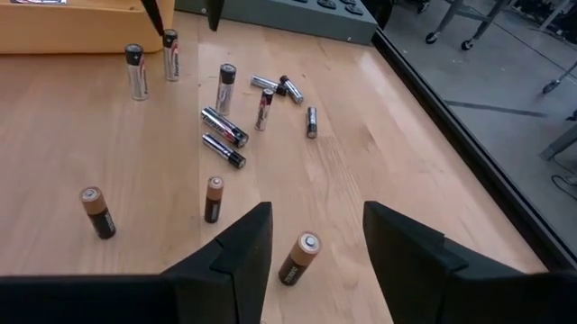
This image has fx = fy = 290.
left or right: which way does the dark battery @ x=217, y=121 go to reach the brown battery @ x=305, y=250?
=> Right
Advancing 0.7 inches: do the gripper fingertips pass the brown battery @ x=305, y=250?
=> No
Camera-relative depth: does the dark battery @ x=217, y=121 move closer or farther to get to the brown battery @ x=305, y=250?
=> Closer
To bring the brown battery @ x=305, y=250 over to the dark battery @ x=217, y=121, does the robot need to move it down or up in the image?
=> Up
